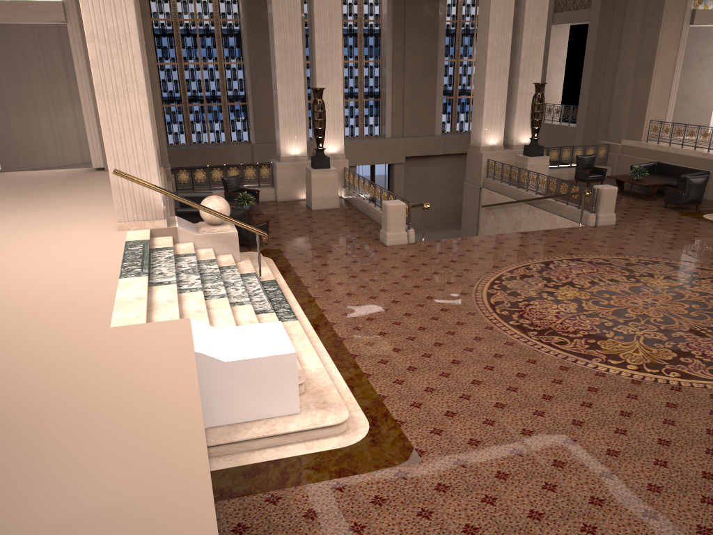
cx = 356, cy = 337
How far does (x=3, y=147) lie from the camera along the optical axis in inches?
810

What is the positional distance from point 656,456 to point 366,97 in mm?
20584

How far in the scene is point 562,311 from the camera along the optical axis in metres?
8.86

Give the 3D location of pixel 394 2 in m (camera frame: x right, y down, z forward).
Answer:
(1.34, -11.86, 21.70)

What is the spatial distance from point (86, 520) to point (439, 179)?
2340 cm

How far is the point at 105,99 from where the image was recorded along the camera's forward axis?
8790 mm

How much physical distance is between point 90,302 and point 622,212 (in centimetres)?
1239

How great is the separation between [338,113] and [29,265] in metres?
10.2

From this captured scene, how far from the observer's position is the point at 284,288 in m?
9.88

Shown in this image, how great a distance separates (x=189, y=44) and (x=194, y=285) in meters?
16.4

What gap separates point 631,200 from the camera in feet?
52.0

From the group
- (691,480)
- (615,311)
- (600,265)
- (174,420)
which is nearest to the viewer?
(174,420)

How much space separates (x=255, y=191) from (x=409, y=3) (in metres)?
11.6

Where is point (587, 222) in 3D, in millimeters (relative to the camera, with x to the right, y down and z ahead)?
(5048, -2522, 13416)

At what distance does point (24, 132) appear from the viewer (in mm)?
20586

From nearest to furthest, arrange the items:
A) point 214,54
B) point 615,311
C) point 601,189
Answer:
point 615,311 → point 601,189 → point 214,54

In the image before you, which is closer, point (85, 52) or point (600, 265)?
point (600, 265)

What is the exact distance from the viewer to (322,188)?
15098 mm

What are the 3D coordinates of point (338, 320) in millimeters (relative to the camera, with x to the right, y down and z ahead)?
(-250, -241, 8634)

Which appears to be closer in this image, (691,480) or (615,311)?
(691,480)

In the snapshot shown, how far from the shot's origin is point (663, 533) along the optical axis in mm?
4681

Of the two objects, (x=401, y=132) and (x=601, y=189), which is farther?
(x=401, y=132)

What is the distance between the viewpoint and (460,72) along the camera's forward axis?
2396 cm
